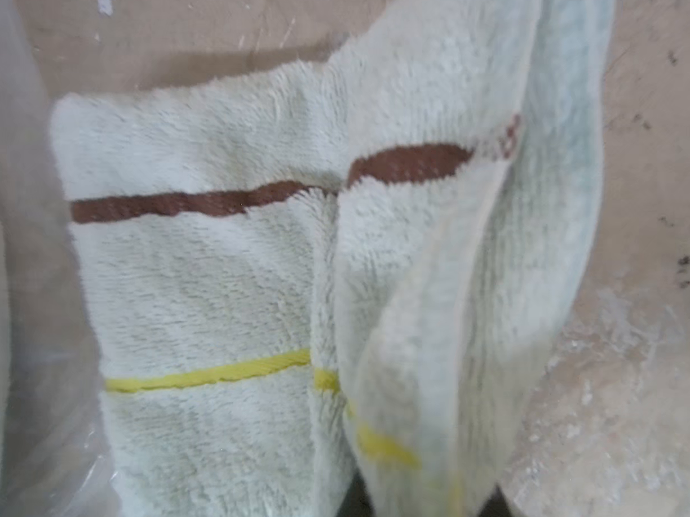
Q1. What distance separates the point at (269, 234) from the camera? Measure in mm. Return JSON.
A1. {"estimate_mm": 125}

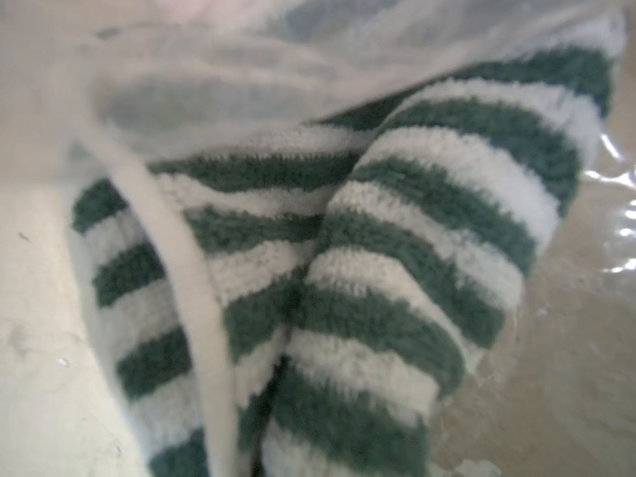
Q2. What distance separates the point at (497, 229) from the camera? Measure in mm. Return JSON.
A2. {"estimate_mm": 69}

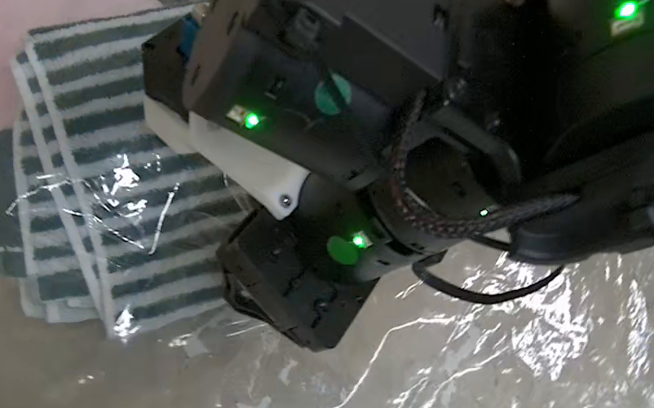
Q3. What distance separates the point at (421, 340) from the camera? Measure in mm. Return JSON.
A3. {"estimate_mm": 359}

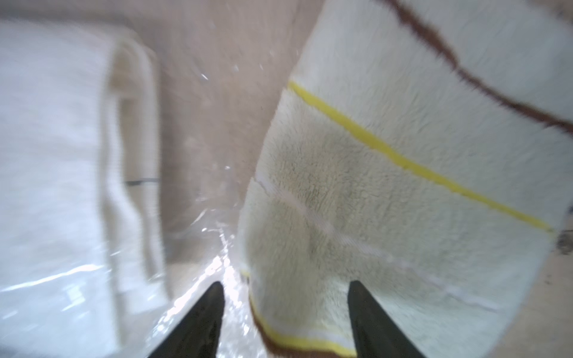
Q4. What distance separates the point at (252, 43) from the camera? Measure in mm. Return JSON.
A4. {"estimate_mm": 122}

